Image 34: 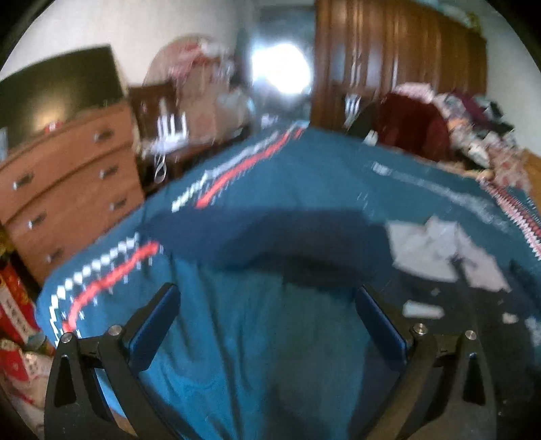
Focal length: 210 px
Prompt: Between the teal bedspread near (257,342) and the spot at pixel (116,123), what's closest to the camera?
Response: The teal bedspread near (257,342)

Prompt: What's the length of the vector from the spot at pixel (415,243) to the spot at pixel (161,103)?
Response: About 65.3 inches

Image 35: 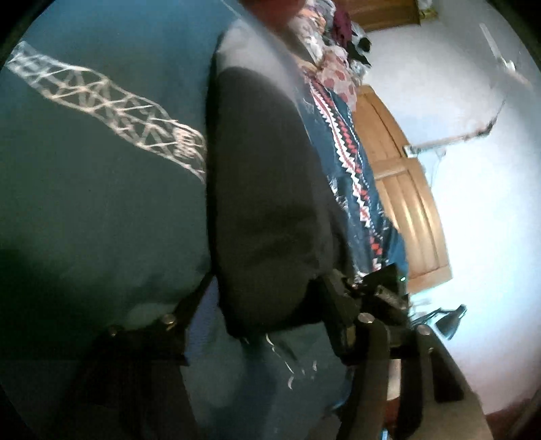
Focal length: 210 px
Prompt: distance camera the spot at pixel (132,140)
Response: About 3.2 inches

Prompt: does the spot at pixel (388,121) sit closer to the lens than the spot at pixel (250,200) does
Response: No

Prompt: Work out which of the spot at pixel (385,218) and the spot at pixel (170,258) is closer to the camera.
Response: The spot at pixel (170,258)

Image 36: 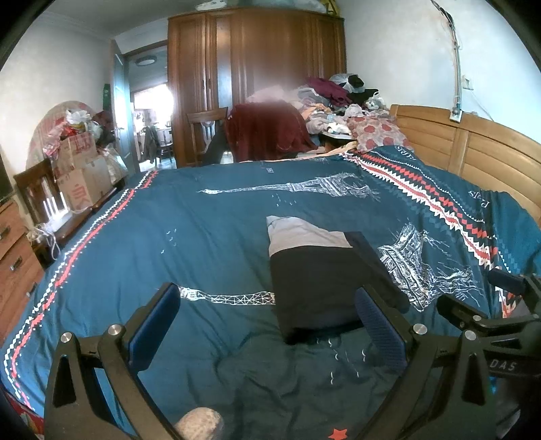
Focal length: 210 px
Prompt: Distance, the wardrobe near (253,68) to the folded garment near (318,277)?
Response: About 82.9 inches

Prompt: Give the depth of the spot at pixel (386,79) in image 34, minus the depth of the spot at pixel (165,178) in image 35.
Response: 49.4 inches

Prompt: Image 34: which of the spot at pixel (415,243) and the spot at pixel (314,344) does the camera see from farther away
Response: The spot at pixel (415,243)

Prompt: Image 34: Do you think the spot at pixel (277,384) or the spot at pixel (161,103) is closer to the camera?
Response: The spot at pixel (277,384)

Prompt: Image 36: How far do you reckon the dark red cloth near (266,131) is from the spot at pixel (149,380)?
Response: About 62.7 inches

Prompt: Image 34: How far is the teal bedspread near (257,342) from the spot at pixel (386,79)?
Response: About 86.1 inches

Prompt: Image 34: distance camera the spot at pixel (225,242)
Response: About 13.7 inches

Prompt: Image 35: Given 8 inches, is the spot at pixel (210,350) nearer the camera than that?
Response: Yes

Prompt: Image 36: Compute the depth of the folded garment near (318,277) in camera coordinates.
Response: About 15.2 inches

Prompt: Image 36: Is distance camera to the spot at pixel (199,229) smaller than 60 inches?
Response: Yes

